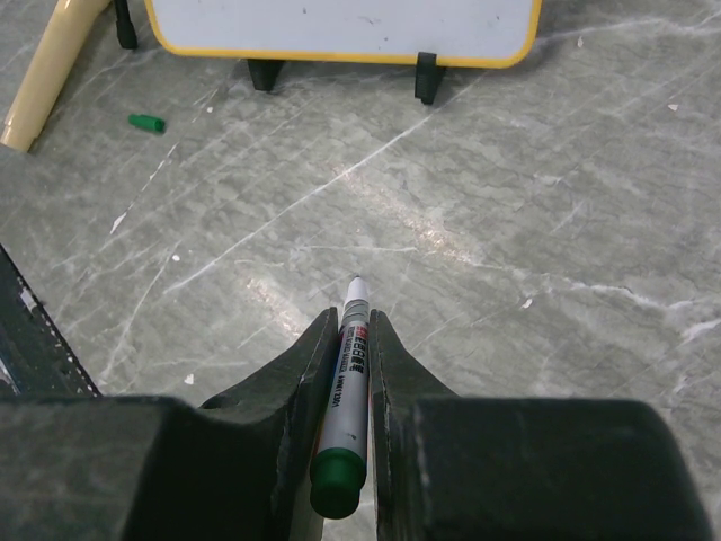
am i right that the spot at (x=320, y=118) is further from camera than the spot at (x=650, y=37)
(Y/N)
Y
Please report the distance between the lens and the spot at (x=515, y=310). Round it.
~28 cm
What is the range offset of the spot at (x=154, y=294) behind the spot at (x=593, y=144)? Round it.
~10 cm
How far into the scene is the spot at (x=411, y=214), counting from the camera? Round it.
~32 cm
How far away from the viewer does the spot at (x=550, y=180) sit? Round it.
~29 cm
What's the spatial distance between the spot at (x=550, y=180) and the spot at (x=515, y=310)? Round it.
~9 cm
